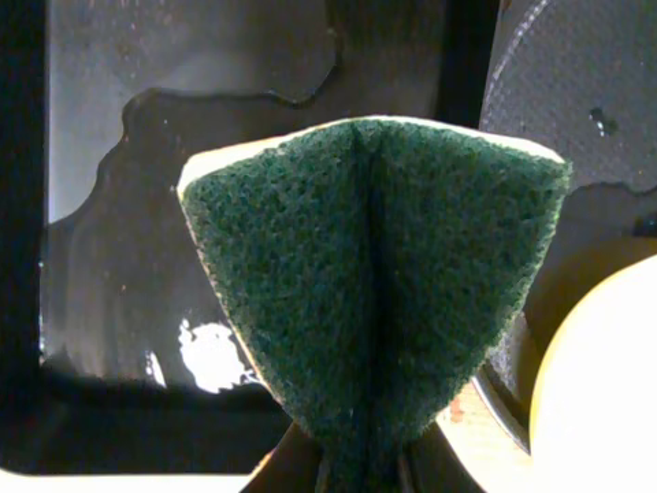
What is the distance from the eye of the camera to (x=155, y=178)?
0.677ft

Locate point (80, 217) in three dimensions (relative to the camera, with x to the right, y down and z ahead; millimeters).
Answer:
(-110, -13, 206)

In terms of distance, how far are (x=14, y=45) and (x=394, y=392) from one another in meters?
0.193

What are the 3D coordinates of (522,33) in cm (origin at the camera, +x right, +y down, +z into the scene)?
(9.4, -10.4, 20.8)

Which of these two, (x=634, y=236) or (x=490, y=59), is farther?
(x=634, y=236)

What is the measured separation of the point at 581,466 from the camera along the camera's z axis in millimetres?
249

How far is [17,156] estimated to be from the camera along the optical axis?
0.184 m

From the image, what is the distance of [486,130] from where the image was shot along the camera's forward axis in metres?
0.216

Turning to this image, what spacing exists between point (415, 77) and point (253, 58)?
0.246 feet

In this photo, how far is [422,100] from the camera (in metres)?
0.211

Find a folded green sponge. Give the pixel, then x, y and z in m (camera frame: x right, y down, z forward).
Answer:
(372, 274), at (0.008, 0.005, 0.079)

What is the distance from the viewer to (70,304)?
213mm

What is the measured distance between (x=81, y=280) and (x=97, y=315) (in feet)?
0.060

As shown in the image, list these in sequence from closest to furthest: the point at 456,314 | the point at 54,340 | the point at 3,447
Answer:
1. the point at 456,314
2. the point at 3,447
3. the point at 54,340

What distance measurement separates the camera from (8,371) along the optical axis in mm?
196

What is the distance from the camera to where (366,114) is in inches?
8.27

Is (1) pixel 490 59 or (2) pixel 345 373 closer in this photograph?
(2) pixel 345 373

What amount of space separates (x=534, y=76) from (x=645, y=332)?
158mm
